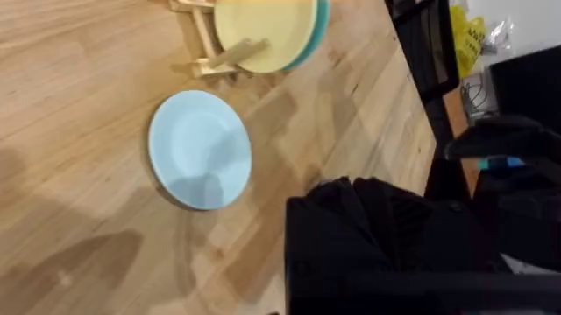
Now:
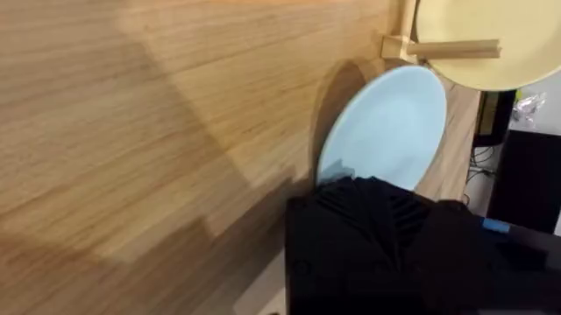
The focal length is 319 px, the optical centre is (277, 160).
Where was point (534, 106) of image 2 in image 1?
[505, 33]
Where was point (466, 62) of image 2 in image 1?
[259, 56]
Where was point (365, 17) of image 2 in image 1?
[156, 61]
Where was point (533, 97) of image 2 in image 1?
[500, 25]
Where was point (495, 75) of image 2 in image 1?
[278, 57]
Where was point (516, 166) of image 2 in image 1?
[514, 95]
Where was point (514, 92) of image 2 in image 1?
[451, 34]
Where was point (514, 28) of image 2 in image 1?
[273, 21]
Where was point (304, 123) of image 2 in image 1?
[118, 147]
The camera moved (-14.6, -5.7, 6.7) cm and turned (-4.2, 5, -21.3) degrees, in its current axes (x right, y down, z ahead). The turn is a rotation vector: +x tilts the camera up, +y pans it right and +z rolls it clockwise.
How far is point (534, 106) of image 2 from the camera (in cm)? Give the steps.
Same point in image 1: (505, 33)
Lens distortion: small
Without the rotation = (505, 33) rotated by (4.2, -5, 21.3) degrees = (503, 99)
Disparity in x = 503 - 534 = -31 px
Pixels from centre = 503 - 277 = 226 px
Depth = (focal length × move right - pixels from centre × move ahead) / disparity = (319 × (-14.6) - 226 × 6.7) / (-31) = (-4657.4 - 1514.2) / (-31) = -6171.6 / (-31) = 199.1 cm
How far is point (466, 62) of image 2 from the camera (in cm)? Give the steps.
Same point in image 1: (259, 56)
Lens distortion: small
Without the rotation = (259, 56) rotated by (4.2, -5, 21.3) degrees = (275, 25)
Disparity in x = 275 - 466 = -191 px
Pixels from centre = 275 - 277 = -2 px
Depth = (focal length × move right - pixels from centre × move ahead) / disparity = (319 × (-14.6) - (-2) × 6.7) / (-191) = (-4657.4 - (-13.4)) / (-191) = -4644 / (-191) = 24.3 cm
